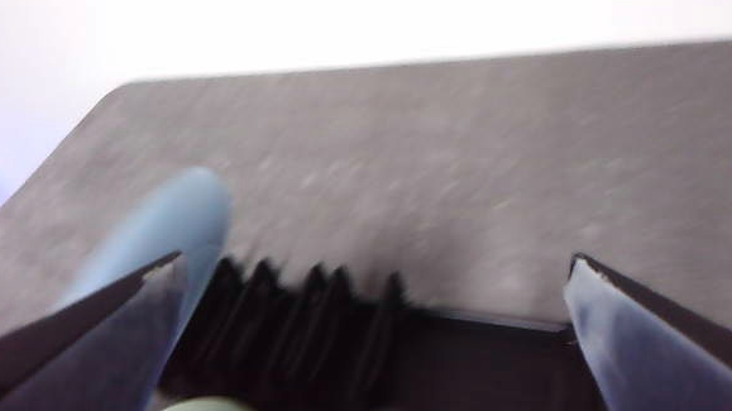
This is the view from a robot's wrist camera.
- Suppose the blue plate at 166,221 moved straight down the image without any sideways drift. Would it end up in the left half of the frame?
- Yes
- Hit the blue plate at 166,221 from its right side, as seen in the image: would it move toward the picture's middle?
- No
